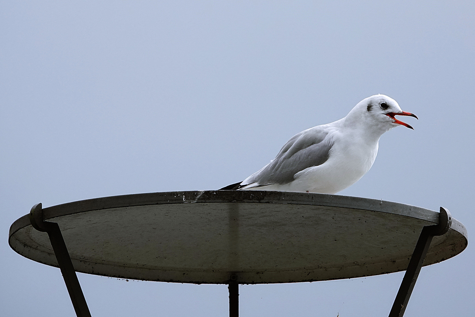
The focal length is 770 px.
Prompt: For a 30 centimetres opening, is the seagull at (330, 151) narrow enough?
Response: yep

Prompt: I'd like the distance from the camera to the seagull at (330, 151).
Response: roughly 138.0 centimetres

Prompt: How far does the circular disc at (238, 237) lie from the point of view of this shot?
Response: roughly 109.6 centimetres

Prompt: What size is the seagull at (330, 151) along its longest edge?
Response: roughly 36.9 centimetres

